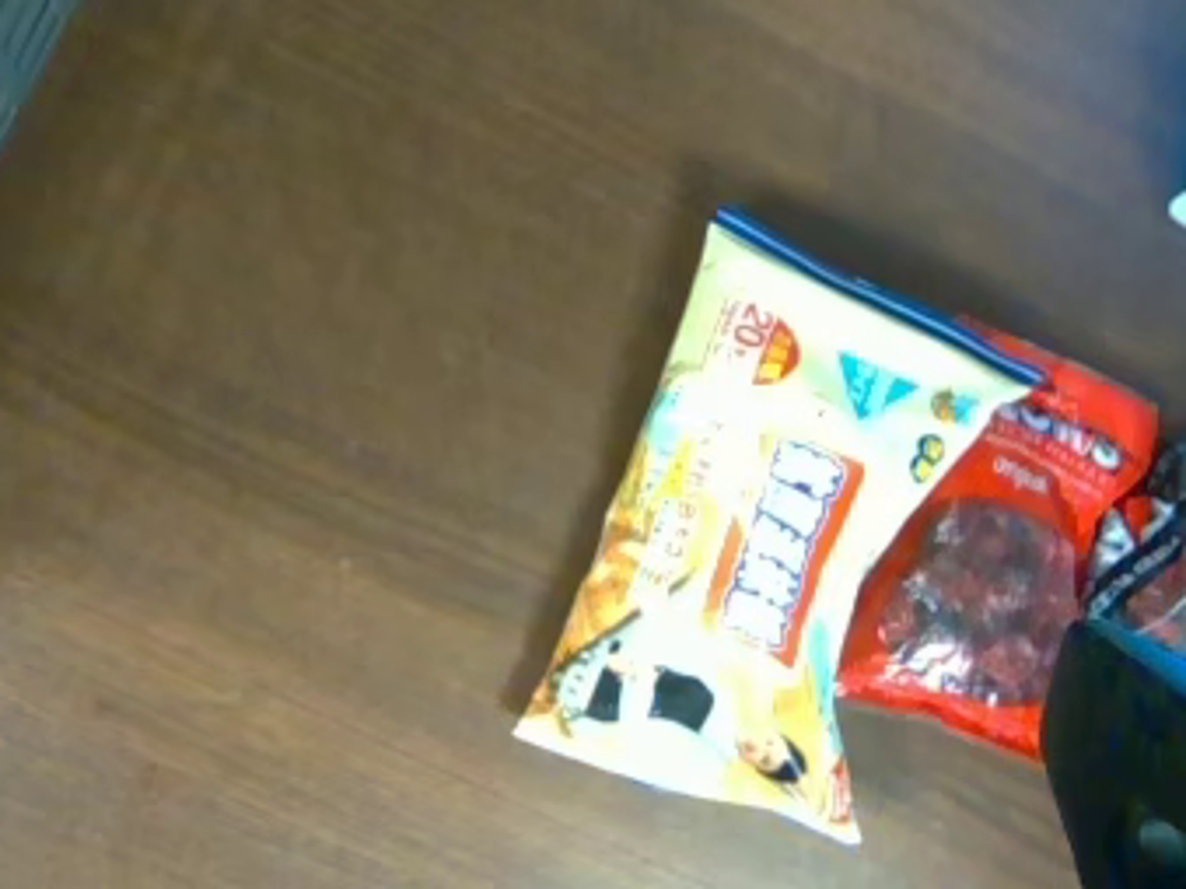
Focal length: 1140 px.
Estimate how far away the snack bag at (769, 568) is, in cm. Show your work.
Real span ≈ 20.5 cm
Edges: (682, 793), (878, 291)
Apparent span = sqrt((878 - 682)^2 + (793 - 291)^2) = 539 px
Distance from the camera = focal length * real span / apparent span = 1140 * 20.5 / 539 = 43.4 cm
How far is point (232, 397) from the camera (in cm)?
44.9
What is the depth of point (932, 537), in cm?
44.9
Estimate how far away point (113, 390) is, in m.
0.443
